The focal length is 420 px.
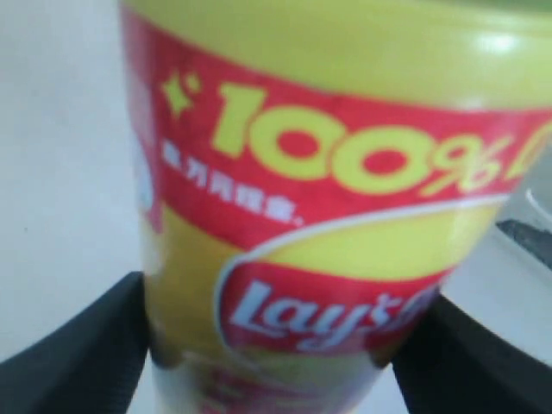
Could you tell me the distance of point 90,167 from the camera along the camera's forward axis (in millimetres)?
343

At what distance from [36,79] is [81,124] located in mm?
57

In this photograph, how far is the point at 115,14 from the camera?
0.365 meters

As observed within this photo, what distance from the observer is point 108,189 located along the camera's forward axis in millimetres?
339

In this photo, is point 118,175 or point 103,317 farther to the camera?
point 118,175

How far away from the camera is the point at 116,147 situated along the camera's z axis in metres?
0.345

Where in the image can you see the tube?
[319, 216]

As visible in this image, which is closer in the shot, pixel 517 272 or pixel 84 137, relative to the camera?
pixel 517 272

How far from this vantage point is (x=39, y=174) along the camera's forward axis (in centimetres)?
34.4

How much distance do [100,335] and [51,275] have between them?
0.936 feet

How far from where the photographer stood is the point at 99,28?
36.4cm

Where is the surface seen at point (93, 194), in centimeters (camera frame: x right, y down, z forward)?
(-14.4, 0.4, 33.9)

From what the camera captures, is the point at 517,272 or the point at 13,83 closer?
the point at 517,272

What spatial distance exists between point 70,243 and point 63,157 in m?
0.070

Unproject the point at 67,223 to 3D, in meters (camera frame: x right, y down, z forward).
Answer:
(-0.162, 0.027, 0.336)

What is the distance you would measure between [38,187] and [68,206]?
30 mm

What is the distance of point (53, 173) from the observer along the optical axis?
34.4cm

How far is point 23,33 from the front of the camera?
368 millimetres
